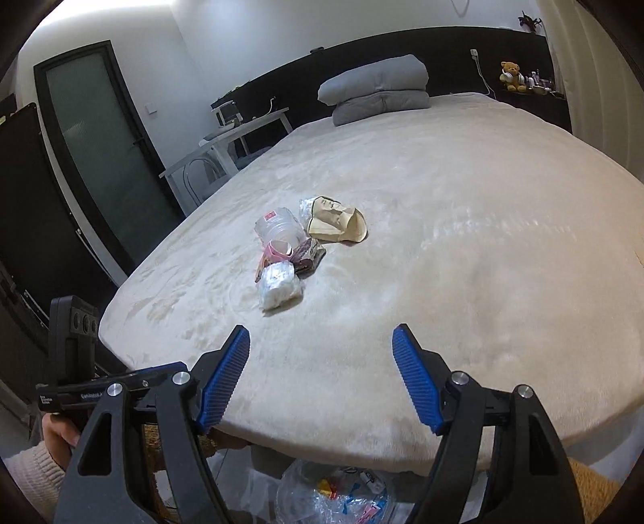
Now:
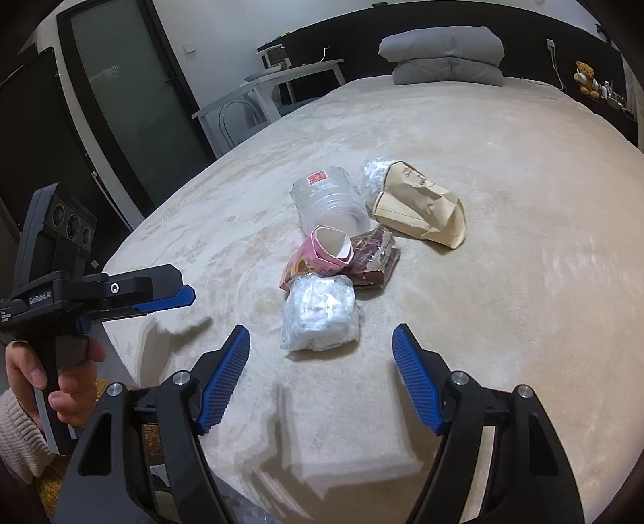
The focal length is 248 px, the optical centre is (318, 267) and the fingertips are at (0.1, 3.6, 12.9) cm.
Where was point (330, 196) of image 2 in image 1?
[279, 225]
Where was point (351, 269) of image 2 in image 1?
[293, 260]
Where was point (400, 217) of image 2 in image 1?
[323, 230]
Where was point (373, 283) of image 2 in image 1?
[306, 266]
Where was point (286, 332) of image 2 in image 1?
[261, 298]
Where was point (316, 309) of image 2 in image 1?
[274, 277]
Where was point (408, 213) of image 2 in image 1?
[328, 227]
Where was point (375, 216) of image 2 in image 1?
[309, 234]
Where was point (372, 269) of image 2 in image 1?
[304, 258]
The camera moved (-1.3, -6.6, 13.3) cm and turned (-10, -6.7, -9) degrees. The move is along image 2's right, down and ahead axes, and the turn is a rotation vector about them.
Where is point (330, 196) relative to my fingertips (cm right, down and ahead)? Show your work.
Same point in image 1: (279, 225)
Lens distortion: small
Corrected for the turn = (279, 225) rotated by (10, 6.7, 9) degrees = (318, 176)
Disparity in y = 176 − 196 = -20 px
Pixels from centre = 176 − 267 = -91 px
Depth = (focal length × move down − pixels from centre × move ahead) / disparity = (248 × (-6.6) − (-91) × 13.3) / (-20) = (-1636.8 − (-1210.3)) / (-20) = -426.5 / (-20) = 21.3 cm
Right of the camera = (x − centre x) × depth / focal length = (330 − 318) × 21.3 / 248 = 1.0 cm
Down from the camera = (y − centre y) × depth / focal length = (196 − 267) × 21.3 / 248 = -6.1 cm
Offset = (right, down, depth) − fingertips = (1.0, -6.1, 21.3) − (0.1, 3.6, 12.9) = (0.9, -9.7, 8.4) cm
Would the fingertips close on that exact spot? no
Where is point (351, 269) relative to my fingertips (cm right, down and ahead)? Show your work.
Same point in image 1: (293, 260)
Lens distortion: small
Corrected for the turn = (293, 260) rotated by (10, 6.7, 9) degrees = (327, 215)
Disparity in y = 215 − 269 = -54 px
Pixels from centre = 215 − 267 = -52 px
Depth = (focal length × move down − pixels from centre × move ahead) / disparity = (248 × (-6.6) − (-52) × 13.3) / (-54) = (-1636.8 − (-691.6)) / (-54) = -945.2 / (-54) = 17.5 cm
Right of the camera = (x − centre x) × depth / focal length = (351 − 318) × 17.5 / 248 = 2.3 cm
Down from the camera = (y − centre y) × depth / focal length = (269 − 267) × 17.5 / 248 = 0.1 cm
Offset = (right, down, depth) − fingertips = (2.3, 0.1, 17.5) − (0.1, 3.6, 12.9) = (2.2, -3.5, 4.6) cm
Would the fingertips close on that exact spot? no
